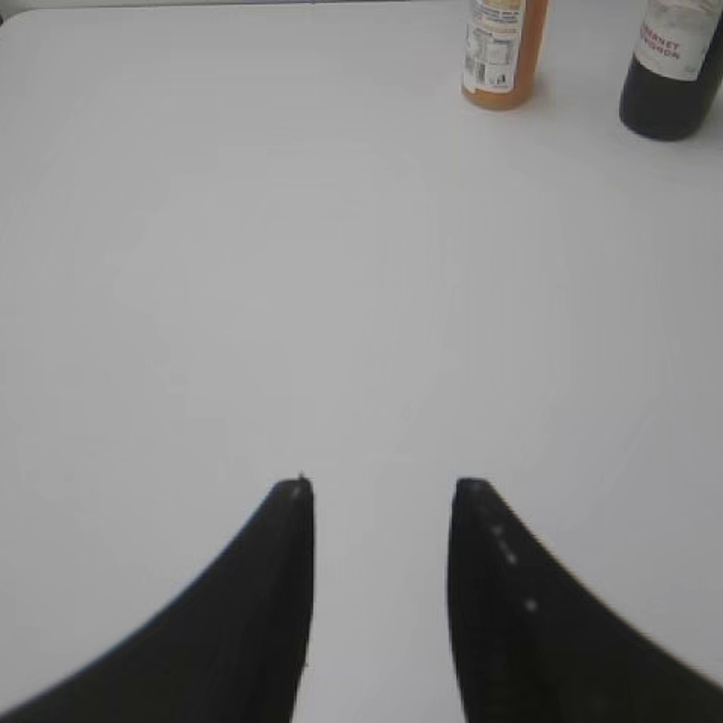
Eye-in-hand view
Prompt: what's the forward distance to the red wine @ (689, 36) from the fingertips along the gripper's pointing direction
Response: ~385 mm

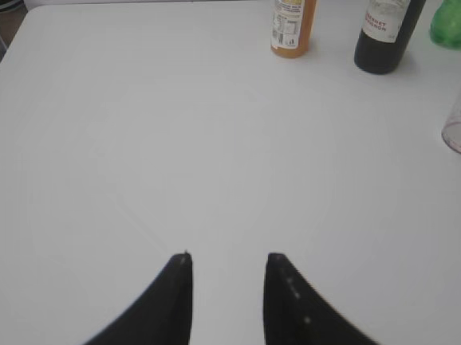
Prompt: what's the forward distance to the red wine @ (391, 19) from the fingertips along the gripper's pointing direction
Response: ~385 mm

